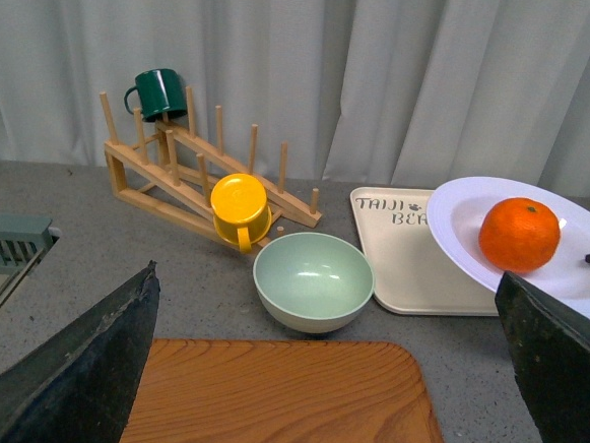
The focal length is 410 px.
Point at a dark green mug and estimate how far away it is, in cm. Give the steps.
Pixel: (157, 90)
Endpoints: (123, 100), (184, 91)
Span in the image = sqrt((184 - 123)**2 + (100 - 91)**2) = 62 px
True span ~ 10.4 cm
Depth = focal length * true span / span in the image = 410 * 10.4 / 62 = 68.8 cm
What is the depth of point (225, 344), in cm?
42.1
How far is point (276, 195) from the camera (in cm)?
62.3
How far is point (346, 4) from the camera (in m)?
0.59
